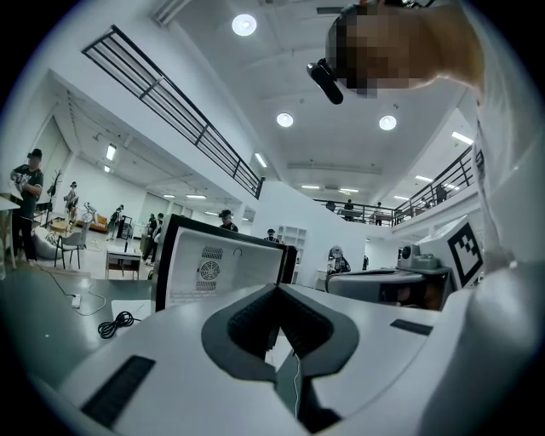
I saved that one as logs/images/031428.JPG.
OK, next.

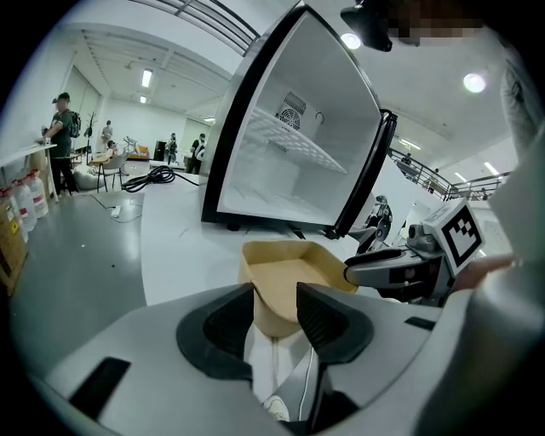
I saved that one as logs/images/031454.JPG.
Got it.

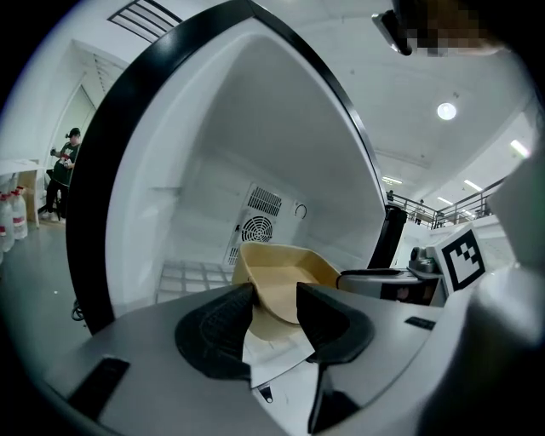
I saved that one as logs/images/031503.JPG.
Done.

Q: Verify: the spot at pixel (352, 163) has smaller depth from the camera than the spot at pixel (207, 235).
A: Yes
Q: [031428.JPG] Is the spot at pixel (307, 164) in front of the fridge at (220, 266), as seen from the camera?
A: No
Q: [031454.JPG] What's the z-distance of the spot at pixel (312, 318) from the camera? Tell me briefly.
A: Looks like 7 centimeters.
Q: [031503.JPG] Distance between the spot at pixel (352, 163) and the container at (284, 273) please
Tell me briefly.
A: My estimate is 17 centimeters.
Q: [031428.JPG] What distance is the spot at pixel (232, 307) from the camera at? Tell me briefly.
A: It's 7 centimeters away.
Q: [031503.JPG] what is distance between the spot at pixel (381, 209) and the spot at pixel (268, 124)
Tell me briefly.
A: 27 centimeters
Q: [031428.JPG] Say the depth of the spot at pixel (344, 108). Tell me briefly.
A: Somewhere near 269 centimeters.
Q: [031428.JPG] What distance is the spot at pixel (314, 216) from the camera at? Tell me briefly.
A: Estimated at 406 centimeters.
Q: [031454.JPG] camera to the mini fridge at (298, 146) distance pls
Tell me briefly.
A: I'd say 31 centimeters.
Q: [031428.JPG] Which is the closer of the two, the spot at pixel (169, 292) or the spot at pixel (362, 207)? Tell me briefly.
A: The spot at pixel (169, 292) is closest.
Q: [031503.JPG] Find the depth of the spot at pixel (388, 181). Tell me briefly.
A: 438 centimeters.
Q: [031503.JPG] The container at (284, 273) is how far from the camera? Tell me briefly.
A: I'd estimate 17 centimeters.
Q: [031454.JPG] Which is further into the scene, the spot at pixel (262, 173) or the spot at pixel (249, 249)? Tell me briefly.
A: Farther: the spot at pixel (262, 173)
